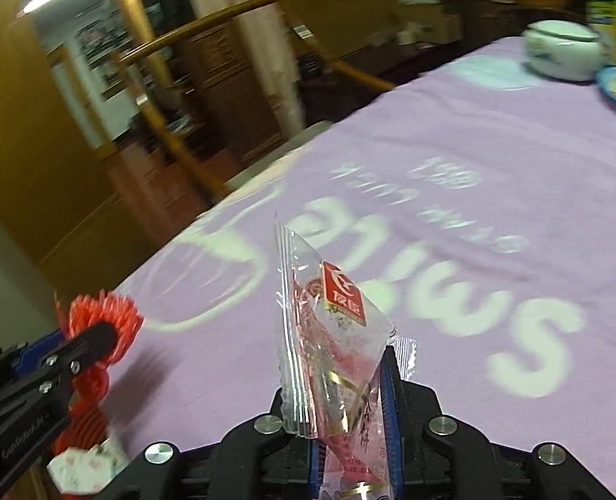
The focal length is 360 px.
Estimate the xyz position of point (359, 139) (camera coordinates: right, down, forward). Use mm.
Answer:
(55, -124, 383)

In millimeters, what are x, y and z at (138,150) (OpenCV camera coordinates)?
(-2055, -1190, 3837)

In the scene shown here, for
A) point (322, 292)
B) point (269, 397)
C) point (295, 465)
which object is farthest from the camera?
point (269, 397)

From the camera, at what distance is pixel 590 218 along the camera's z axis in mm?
220

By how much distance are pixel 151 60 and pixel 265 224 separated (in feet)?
12.31

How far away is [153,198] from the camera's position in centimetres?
275.9

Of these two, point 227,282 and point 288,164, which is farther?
point 288,164

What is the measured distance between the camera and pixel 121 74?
2.395ft

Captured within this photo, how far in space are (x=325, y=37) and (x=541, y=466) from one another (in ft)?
7.38

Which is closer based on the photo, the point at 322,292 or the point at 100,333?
the point at 322,292

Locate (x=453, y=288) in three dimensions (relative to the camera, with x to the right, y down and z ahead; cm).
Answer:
(9.5, 2.5, 21.9)

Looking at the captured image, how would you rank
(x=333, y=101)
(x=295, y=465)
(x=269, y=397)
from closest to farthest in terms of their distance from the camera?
(x=295, y=465)
(x=269, y=397)
(x=333, y=101)

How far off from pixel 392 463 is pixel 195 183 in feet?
2.70

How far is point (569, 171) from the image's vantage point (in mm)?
264

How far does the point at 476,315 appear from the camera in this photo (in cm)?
19.9

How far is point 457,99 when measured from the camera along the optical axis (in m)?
0.41

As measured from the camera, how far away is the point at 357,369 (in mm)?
96

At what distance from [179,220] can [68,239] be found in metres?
1.01

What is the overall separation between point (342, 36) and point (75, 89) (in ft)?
13.18

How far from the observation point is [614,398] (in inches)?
5.06

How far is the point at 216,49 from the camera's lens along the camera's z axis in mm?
873

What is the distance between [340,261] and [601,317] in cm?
19.0
